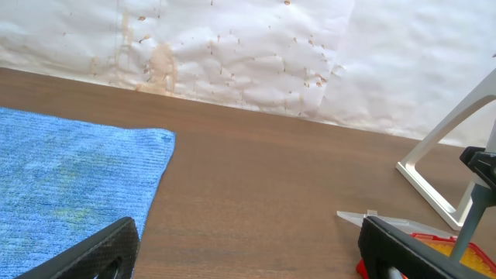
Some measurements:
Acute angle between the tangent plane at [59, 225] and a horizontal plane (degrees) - 1 deg
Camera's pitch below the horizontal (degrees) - 29 deg
